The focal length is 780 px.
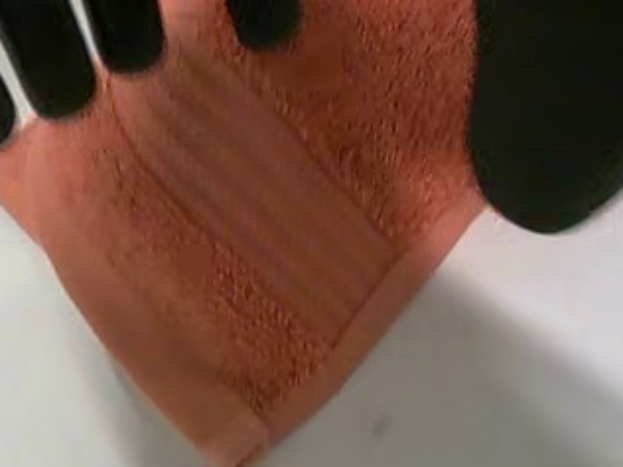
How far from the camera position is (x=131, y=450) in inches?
8.26

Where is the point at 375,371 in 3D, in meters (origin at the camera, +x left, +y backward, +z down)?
(-0.015, -0.191, 0.033)

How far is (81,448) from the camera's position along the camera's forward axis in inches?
8.65

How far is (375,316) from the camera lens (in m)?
0.196

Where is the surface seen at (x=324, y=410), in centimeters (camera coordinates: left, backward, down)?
(-0.3, -19.0, 4.2)

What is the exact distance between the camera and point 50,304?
28.1cm

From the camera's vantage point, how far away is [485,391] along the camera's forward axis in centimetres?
17.4

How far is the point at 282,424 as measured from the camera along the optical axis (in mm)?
190

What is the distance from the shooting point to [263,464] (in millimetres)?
187

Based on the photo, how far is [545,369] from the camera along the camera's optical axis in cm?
17.1

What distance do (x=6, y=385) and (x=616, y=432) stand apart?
193 millimetres

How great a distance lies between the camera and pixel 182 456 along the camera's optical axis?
199 millimetres

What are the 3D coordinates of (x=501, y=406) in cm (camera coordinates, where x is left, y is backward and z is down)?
(-3.9, -17.0, 3.6)
